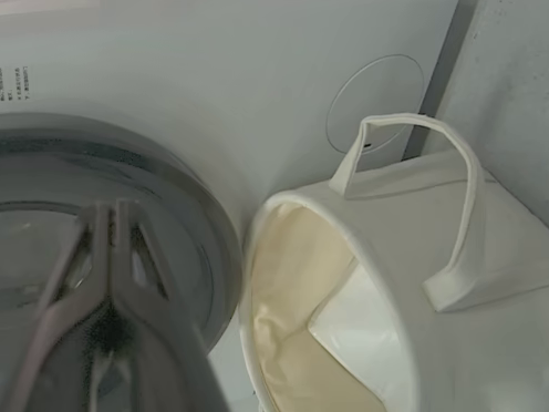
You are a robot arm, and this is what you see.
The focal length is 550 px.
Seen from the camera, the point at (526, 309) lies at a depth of 18.7 inches.
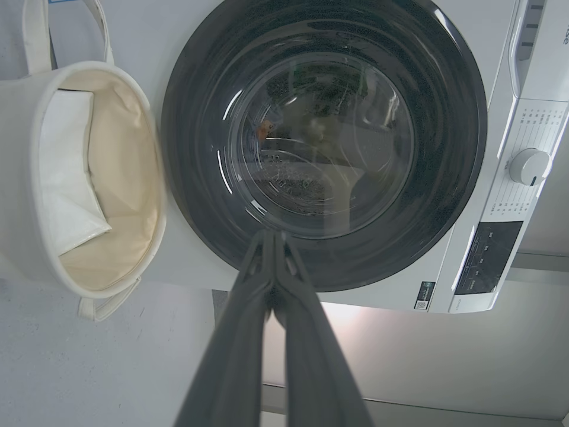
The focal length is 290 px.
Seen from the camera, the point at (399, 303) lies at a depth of 21.7 inches.
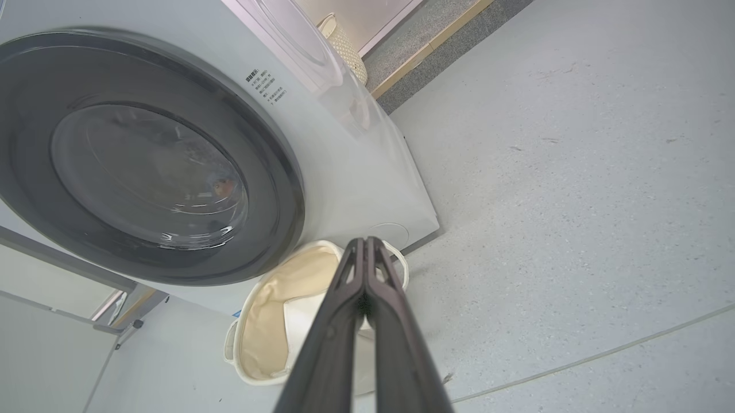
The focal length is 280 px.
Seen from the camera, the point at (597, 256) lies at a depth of 16.5 inches.
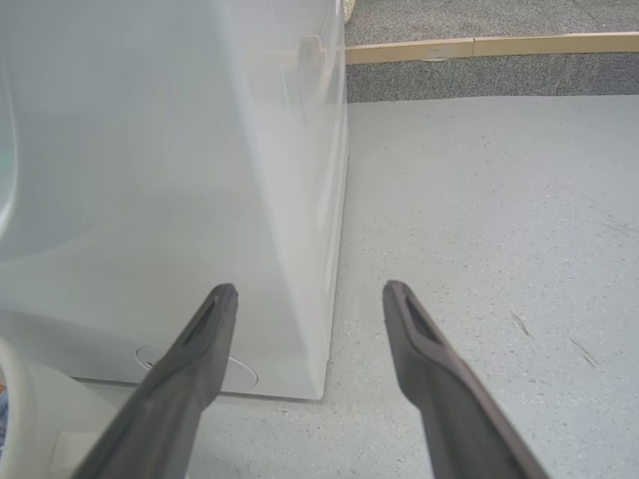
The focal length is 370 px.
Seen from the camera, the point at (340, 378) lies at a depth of 15.7 inches.
